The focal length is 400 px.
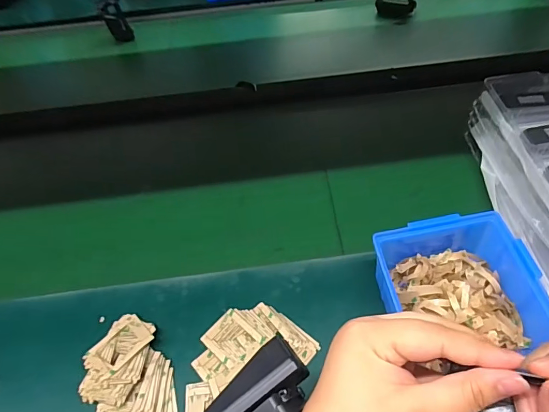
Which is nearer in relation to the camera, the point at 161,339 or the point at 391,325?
the point at 391,325

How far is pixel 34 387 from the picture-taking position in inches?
14.91

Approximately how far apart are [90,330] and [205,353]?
11.8 cm

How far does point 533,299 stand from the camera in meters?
0.30

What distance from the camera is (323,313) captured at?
0.38 metres

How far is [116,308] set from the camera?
0.41 metres

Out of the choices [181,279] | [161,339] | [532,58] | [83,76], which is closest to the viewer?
[161,339]

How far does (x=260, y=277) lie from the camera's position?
0.41 metres

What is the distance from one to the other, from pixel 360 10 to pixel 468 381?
75.7 centimetres

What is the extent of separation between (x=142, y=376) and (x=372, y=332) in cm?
23.6

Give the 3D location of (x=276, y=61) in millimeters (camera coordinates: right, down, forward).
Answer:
(8, -300, 860)

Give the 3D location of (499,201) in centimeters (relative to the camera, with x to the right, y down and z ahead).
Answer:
(25.0, -0.5, 42.2)

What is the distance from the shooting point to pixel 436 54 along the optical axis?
2.508 feet

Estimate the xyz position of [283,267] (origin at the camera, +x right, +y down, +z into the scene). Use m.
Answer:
(0.011, 0.065, 0.419)

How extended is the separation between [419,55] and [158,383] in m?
0.72

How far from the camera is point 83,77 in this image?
4.170 ft

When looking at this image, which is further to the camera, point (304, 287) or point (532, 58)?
point (532, 58)

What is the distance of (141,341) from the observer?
374 millimetres

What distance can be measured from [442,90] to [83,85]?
1087mm

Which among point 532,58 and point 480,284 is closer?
point 480,284

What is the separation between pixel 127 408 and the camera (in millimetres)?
347

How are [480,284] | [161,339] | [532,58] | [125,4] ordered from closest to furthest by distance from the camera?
1. [480,284]
2. [161,339]
3. [532,58]
4. [125,4]

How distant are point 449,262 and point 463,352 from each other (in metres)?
0.18
